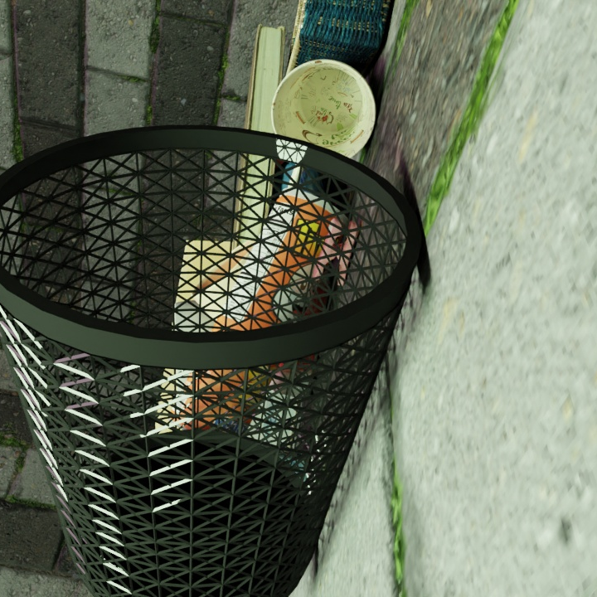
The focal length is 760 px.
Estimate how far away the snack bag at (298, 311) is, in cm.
69.0
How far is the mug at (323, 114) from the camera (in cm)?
63.9
